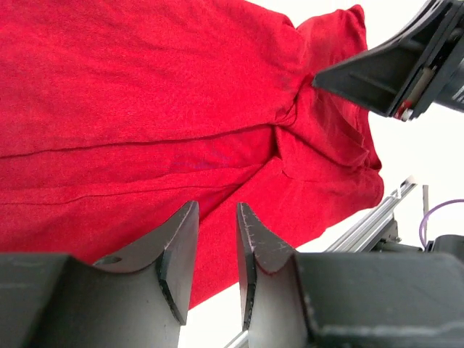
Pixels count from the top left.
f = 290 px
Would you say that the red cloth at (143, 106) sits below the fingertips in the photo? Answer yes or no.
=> no
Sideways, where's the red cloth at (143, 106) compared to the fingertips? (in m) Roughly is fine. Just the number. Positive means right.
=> -0.05
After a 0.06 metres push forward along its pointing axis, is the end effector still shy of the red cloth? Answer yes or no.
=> yes
